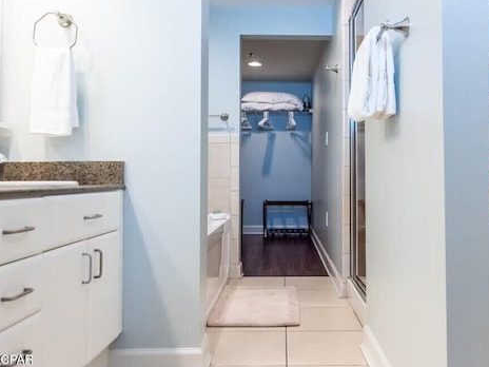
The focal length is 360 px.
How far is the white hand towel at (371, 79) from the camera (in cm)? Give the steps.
Edges: (374, 26), (374, 118)
Actual size ≈ 34.8 cm
Size in pixels = 118 - 26 = 92 px
Distance from the camera = focal length * actual size / size in pixels = 360 * 34.8 / 92 = 136.2 cm
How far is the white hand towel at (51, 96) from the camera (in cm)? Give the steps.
Edges: (57, 46), (53, 136)
Actual size ≈ 37.8 cm
Size in pixels = sqrt((57 - 53)^2 + (136 - 46)^2) = 90 px
Distance from the camera = focal length * actual size / size in pixels = 360 * 37.8 / 90 = 151.2 cm
